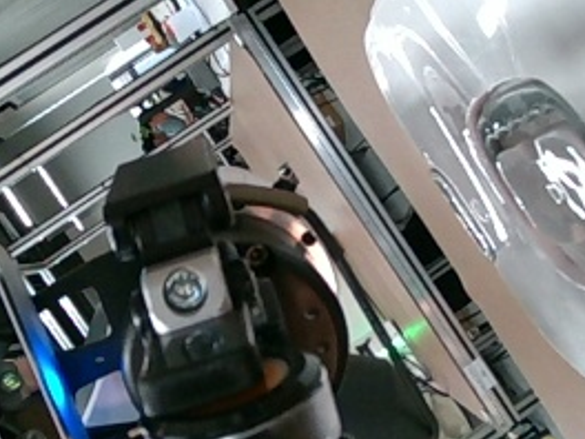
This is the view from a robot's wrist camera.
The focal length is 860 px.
Pixel (262, 287) sits 8.3 inches from the camera.
Pixel (65, 318) has a depth from the camera of 12.1 inches.
Pixel (45, 373) and pixel (581, 395) sit about 39.2 inches from each other.
The camera is separated from pixel (142, 406) by 6.2 inches.
The estimated depth of pixel (45, 373) from the camera is 11.7 inches.
Between pixel (563, 134) and pixel (160, 211), the one that comes first in depth is pixel (160, 211).
Measured point to point, pixel (142, 406) and pixel (65, 318) are 6.3 inches apart.
Relative to the camera, pixel (581, 395) sits at a depth of 45.2 inches.
